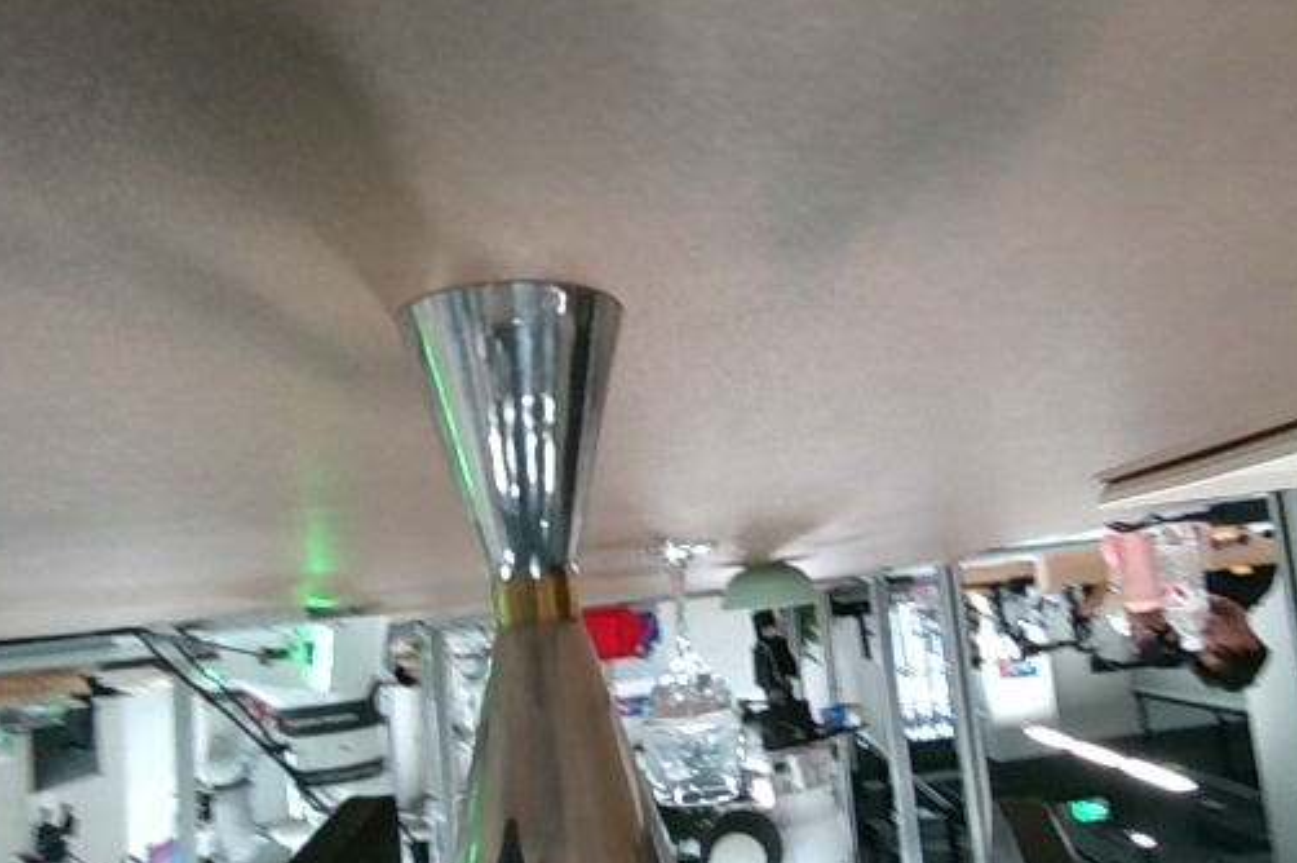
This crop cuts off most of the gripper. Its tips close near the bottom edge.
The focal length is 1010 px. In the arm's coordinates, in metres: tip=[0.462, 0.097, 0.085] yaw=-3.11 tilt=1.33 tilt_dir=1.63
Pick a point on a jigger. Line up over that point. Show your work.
Jigger: at (533, 704)
Spot straight below the gripper: (696, 859)
Error right in the picture ≈ -0.023 m
Error up in the picture ≈ 0.005 m
Picture right, in the arm's axes = (cos(yaw), sin(yaw)) = (cos(-3.11), sin(-3.11)) = (-1.000, -0.032)
Picture up, in the arm's axes = (-sin(yaw), cos(yaw)) = (0.032, -1.000)
Move = error right · picture right + error up · picture up = -0.023 · (-1.000, -0.032) + 0.005 · (0.032, -1.000) = (0.023, -0.004) m
Goal = tip + move = (0.462, 0.097) + (0.023, -0.004) = (0.485, 0.093) m
Distance to move = √(0.023² + (-0.004)²) = 0.023 m
Lined up before moving (within 0.02 m)? 0.023 ≥ 0.02, so no
